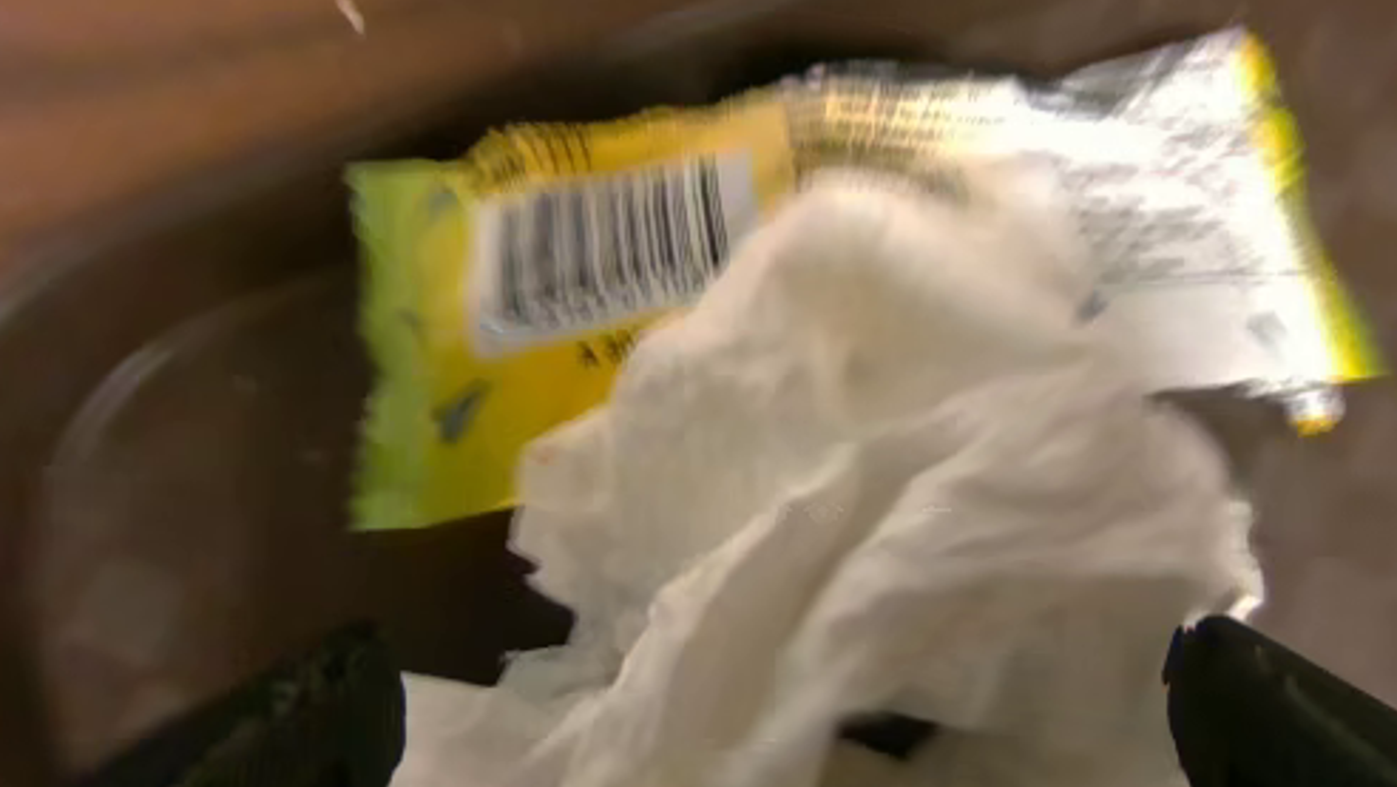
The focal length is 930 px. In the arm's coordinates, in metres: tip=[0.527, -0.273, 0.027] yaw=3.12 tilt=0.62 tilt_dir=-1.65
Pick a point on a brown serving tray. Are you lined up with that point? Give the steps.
Brown serving tray: at (114, 552)
Going straight down, the gripper lands at: (773, 670)
Gap right in the image: about -0.088 m
Gap up in the image: about 0.009 m
Image right, in the arm's axes = (cos(yaw), sin(yaw)) = (cos(3.12), sin(3.12)) = (-1.000, 0.022)
Image up, in the arm's axes = (-sin(yaw), cos(yaw)) = (-0.022, -1.000)
Move = gap right * image right + gap up * image up = -0.088 * (-1.000, 0.022) + 0.009 * (-0.022, -1.000) = (0.088, -0.011) m
Target = tip + move = (0.527, -0.273) + (0.088, -0.011) = (0.615, -0.284) m
Length of the move = sqrt(0.088^2 + (-0.011)^2) = 0.089 m
Lined up (within 0.02 m)? 0.089 >= 0.02, so no
